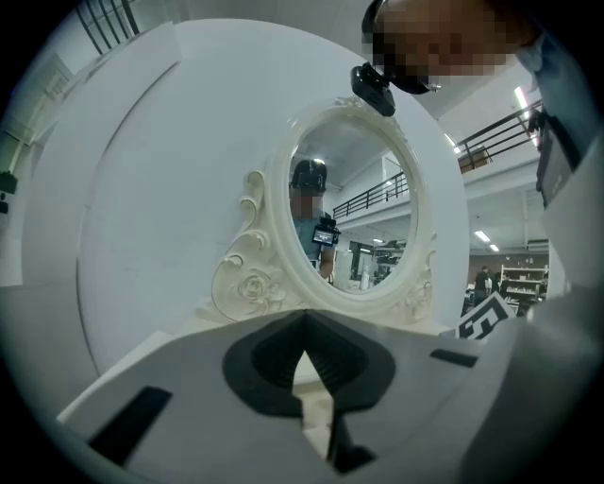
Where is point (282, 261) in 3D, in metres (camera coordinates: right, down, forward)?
(-0.039, 0.041, 0.271)

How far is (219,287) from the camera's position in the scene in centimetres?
24.4

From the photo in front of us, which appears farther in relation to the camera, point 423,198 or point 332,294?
point 423,198

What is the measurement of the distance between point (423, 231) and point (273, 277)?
485 mm

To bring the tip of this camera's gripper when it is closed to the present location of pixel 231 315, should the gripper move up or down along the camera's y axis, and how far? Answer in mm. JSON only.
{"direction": "down", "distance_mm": 94}

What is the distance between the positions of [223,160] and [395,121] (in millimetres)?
590

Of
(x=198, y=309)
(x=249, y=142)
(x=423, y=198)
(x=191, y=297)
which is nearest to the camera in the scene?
(x=198, y=309)

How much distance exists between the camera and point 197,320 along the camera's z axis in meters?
0.222

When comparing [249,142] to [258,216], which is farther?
[249,142]

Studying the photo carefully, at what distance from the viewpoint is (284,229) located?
0.885ft

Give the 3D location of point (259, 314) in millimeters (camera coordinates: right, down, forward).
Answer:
(-87, 147, 258)

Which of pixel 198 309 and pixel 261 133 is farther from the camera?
pixel 261 133

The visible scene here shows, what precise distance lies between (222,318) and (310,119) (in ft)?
1.674

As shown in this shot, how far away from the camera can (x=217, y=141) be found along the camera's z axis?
312 mm

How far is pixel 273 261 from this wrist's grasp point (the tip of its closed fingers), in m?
0.179

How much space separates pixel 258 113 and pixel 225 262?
436mm

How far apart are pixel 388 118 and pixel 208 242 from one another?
0.685 metres

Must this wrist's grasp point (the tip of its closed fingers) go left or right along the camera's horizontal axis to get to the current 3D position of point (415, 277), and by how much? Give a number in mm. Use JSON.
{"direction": "right", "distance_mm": 329}

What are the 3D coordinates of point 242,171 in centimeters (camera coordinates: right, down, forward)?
(-15.4, -17.5, 32.4)

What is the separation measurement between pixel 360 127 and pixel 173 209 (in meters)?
0.616

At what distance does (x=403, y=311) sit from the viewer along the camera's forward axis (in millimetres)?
348

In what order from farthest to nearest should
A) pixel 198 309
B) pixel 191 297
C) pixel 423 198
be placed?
pixel 423 198, pixel 191 297, pixel 198 309

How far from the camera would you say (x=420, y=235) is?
390mm

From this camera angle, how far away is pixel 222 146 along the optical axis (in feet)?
1.032

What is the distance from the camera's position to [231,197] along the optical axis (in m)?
0.316

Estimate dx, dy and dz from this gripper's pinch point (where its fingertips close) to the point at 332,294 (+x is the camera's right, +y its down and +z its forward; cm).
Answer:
(5.5, 6.1, 17.7)

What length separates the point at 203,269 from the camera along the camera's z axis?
29.0 centimetres
